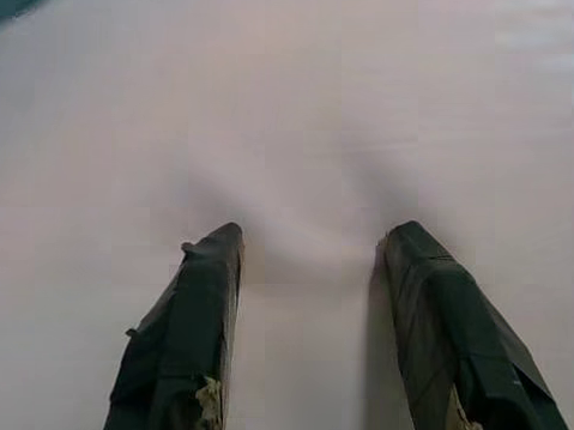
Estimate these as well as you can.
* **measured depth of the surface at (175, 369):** 67 millimeters
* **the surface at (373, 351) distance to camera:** 97 millimeters
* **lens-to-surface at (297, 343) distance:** 101 millimeters
